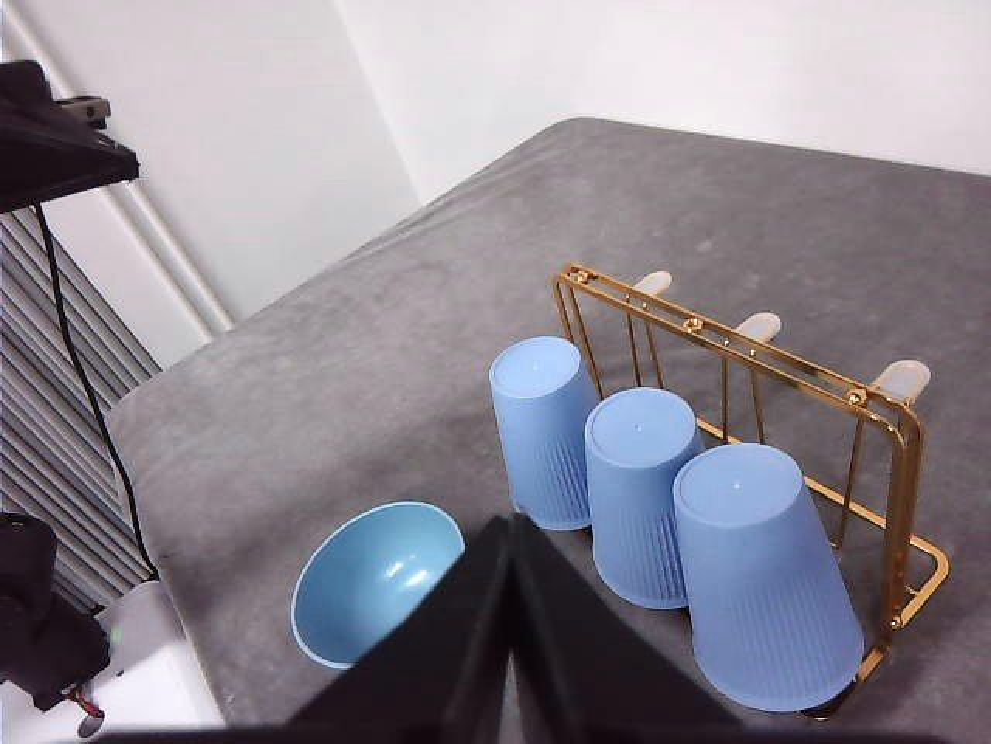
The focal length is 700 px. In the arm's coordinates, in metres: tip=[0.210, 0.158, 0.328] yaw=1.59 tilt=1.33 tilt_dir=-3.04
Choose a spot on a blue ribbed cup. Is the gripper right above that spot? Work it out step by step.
Blue ribbed cup: at (776, 628)
Spot straight below the gripper: below the picture
Offset right in the picture: about 0.058 m
Offset up in the picture: about 0.099 m
Picture right, in the arm's axes = (cos(yaw), sin(yaw)) = (cos(1.59), sin(1.59)) = (-0.019, 1.000)
Picture up, in the arm's axes = (-sin(yaw), cos(yaw)) = (-1.000, -0.019)
Move = offset right * picture right + offset up * picture up = 0.058 * (-0.019, 1.000) + 0.099 * (-1.000, -0.019) = (-0.100, 0.056) m
Target = tip + move = (0.210, 0.158) + (-0.100, 0.056) = (0.110, 0.214) m
Distance to move = sqrt((-0.100)^2 + 0.056^2) = 0.115 m
Lined up (within 0.02 m)? 0.115 >= 0.02, so no
